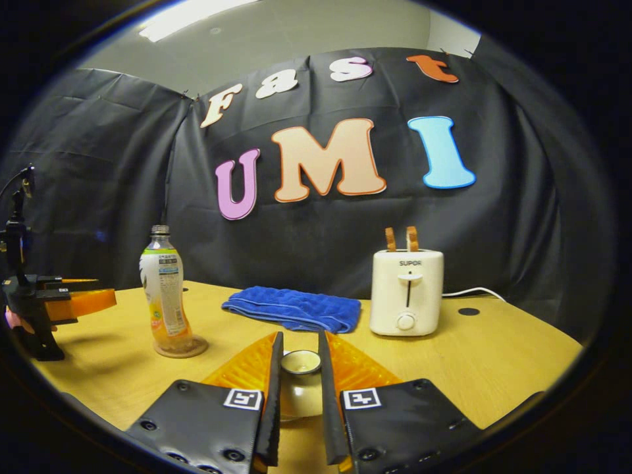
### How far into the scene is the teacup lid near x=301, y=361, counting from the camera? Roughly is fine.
11 cm.

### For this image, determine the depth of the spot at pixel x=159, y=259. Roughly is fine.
23 cm.

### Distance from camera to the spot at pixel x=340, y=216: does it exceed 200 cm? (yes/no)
No.

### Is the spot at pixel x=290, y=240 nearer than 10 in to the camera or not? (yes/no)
No.

